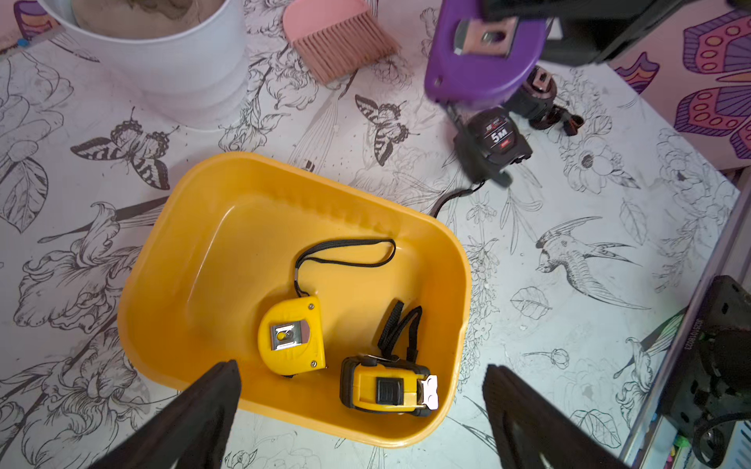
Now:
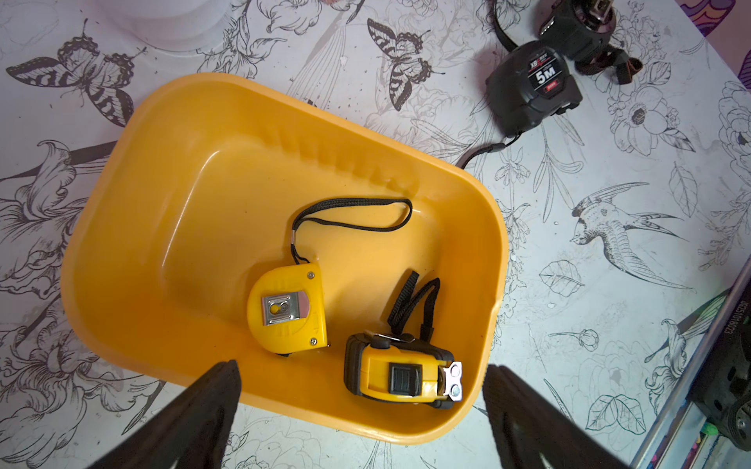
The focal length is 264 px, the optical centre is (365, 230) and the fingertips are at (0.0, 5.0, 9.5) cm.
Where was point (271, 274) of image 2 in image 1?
[278, 306]
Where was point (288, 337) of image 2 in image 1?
[292, 360]
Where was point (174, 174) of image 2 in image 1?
[200, 227]
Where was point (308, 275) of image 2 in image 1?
[309, 306]
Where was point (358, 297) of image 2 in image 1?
[352, 324]
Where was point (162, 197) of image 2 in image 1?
[190, 246]
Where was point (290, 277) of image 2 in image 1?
[294, 308]
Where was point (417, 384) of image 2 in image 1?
[399, 395]
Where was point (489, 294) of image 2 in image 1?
[458, 317]
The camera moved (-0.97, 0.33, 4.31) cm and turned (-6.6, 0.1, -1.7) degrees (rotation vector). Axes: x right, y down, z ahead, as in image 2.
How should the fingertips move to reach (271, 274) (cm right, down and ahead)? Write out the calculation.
In image 1: (278, 306)
Lens distortion: small
Without the rotation = (278, 306) rotated by (6.6, -0.1, 1.7) degrees = (278, 272)
Parallax in x = 278 - 271 = 7 px, too small to triangulate
Depth by eye ~ 18.8 cm
Right of the camera = (x - centre x) * depth / focal length = (271 - 365) * 18.8 / 264 = -6.7 cm
Down from the camera = (y - centre y) * depth / focal length = (274 - 230) * 18.8 / 264 = 3.1 cm
From the fingertips = (right, down, depth) - fingertips = (-6.7, 3.1, 18.8) - (0.0, 5.0, 9.5) = (-6.7, -1.9, 9.3) cm
If I closed now, would that point be between the fingertips? no
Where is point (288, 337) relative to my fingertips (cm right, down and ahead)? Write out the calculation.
In image 1: (292, 360)
Lens distortion: small, but non-square pixels can throw off triangulation
Depth by eye ~ 18.3 cm
Right of the camera ~ -5.4 cm
Down from the camera ~ 7.0 cm
From the fingertips = (right, down, depth) - fingertips = (-5.4, 7.0, 18.3) - (0.0, 5.0, 9.5) = (-5.4, 2.0, 8.8) cm
If I closed now, would that point be between the fingertips? no
